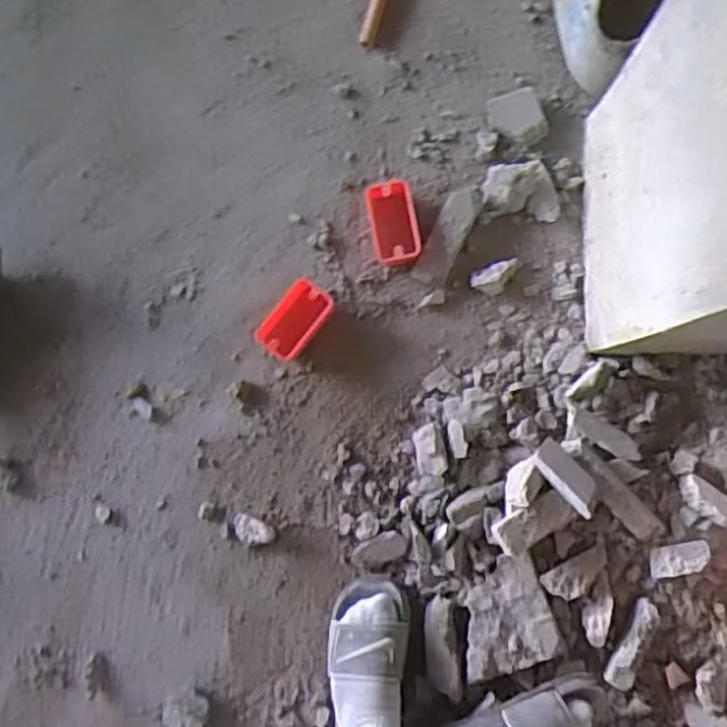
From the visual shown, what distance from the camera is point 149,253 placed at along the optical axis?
3.453ft

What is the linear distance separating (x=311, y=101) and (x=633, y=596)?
2.704 ft

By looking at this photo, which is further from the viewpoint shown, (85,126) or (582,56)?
(85,126)

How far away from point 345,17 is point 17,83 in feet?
1.670

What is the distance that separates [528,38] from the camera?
1009mm

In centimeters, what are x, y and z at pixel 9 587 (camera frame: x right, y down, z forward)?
(-51.5, 32.5, 103.7)

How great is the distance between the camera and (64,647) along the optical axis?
1013 mm

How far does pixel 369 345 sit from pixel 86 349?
0.418 meters

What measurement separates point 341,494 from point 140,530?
11.59 inches

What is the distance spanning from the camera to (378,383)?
1.001 m

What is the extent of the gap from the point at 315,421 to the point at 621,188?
1.636 feet

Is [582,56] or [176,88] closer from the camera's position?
[582,56]

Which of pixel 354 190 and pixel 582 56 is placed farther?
pixel 354 190

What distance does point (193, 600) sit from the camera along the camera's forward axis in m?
1.009

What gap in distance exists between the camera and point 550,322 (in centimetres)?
97.2

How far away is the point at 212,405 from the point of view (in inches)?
40.46

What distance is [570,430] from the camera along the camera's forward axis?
0.931m

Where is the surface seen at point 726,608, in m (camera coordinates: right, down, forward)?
(0.475, 0.321, 0.933)

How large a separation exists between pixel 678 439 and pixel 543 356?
0.206m

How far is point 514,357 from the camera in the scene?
38.40 inches

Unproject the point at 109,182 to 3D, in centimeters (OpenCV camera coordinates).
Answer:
(-37.8, -27.0, 106.1)
